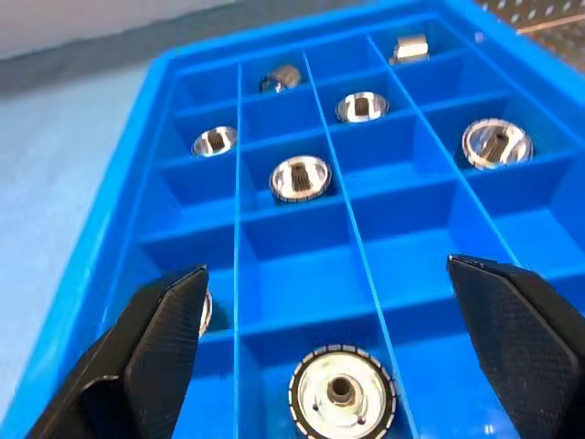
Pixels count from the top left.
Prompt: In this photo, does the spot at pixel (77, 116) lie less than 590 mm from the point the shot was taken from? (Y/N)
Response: Y

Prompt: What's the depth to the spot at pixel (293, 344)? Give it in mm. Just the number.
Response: 147

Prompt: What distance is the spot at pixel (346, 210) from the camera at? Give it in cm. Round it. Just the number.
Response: 17

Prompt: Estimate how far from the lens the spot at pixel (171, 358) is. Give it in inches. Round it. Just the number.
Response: 3

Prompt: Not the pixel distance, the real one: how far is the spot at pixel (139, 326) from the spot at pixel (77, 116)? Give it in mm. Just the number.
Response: 402

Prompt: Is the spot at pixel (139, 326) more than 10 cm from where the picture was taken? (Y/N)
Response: N

